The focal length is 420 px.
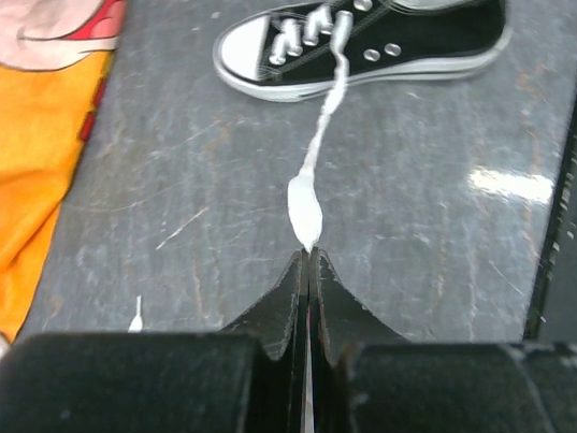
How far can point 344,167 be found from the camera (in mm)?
370

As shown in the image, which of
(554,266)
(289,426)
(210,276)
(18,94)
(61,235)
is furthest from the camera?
(61,235)

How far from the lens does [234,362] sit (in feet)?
0.110

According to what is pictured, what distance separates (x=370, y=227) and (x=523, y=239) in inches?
4.69

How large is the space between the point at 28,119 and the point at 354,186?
343mm

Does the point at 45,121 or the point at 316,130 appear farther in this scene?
the point at 45,121

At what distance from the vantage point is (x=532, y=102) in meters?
0.322

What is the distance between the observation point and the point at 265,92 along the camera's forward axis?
0.384 meters

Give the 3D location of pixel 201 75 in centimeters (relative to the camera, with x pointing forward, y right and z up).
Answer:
(44.2, -9.1, 14.7)

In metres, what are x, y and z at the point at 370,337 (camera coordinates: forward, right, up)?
(0.078, 0.015, -0.023)

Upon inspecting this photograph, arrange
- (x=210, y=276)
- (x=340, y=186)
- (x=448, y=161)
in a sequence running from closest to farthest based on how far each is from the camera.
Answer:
1. (x=448, y=161)
2. (x=340, y=186)
3. (x=210, y=276)

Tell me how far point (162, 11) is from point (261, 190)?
253mm

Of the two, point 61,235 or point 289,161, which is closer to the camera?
point 289,161

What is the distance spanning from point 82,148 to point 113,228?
0.103 meters

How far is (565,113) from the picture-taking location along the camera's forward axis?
313 mm

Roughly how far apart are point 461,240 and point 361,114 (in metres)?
0.139

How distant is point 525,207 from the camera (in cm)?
31.3

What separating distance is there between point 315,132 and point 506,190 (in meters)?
0.170

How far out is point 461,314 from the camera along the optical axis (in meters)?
0.318

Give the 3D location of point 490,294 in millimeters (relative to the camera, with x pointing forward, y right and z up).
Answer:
(312, 154, -60)

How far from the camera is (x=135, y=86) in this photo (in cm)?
47.2

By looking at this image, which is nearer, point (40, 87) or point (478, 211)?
point (478, 211)

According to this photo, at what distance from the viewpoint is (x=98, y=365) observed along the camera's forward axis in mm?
33
